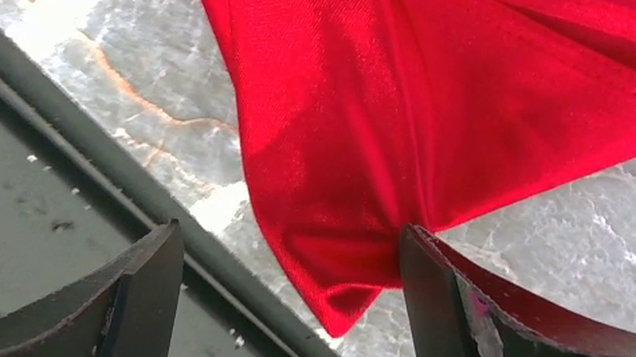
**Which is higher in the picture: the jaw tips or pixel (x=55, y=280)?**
The jaw tips.

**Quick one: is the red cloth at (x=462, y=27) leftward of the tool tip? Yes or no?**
No.

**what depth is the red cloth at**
16.9 cm.

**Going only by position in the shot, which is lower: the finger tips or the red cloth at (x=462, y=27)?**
The finger tips.

